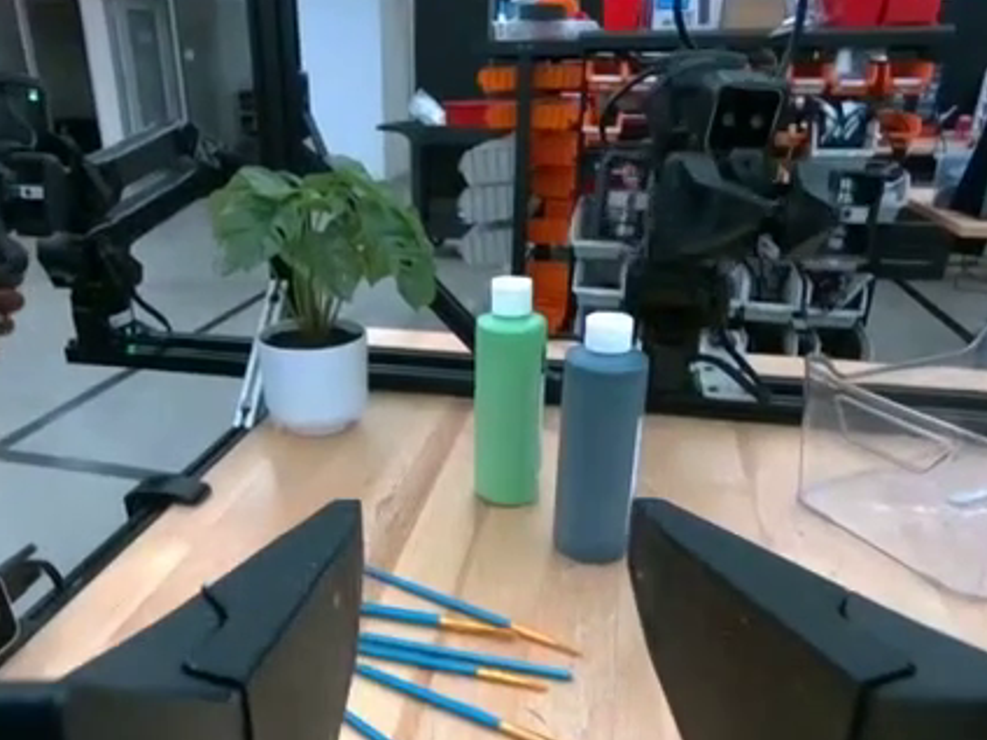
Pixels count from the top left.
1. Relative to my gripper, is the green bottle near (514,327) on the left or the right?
right
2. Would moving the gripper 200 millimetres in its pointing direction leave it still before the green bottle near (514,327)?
yes
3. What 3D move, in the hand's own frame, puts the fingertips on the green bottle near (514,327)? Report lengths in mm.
right by 51, down by 79, forward by 399
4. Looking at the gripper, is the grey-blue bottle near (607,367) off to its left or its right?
right
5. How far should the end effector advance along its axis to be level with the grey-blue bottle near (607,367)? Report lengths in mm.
323
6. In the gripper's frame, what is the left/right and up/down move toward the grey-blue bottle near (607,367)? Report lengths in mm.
right by 97, down by 82
